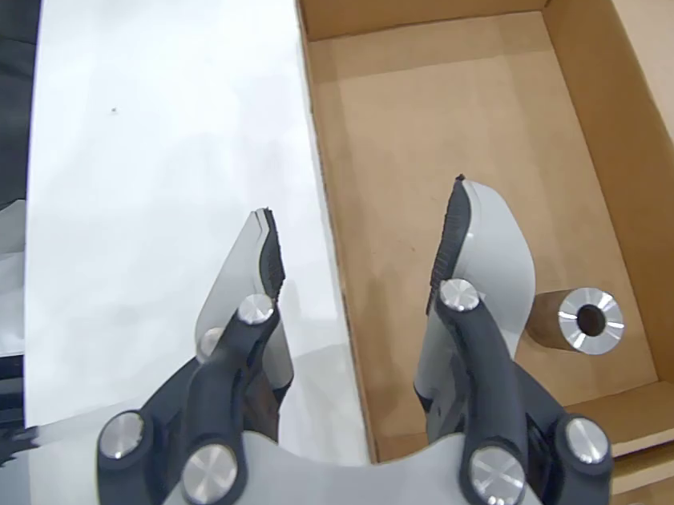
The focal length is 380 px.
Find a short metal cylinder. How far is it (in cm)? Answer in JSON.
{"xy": [574, 319], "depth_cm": 21.5}
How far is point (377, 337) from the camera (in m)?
0.259
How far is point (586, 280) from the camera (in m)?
0.269
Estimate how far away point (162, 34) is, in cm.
31.4
